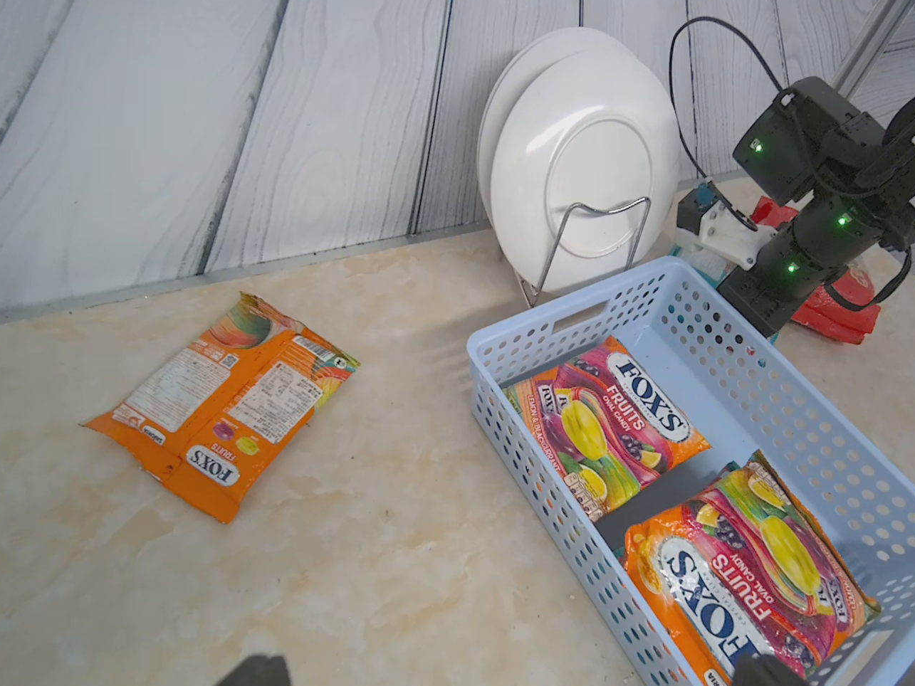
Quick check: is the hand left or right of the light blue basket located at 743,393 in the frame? Left
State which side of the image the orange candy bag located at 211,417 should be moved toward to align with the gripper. Right
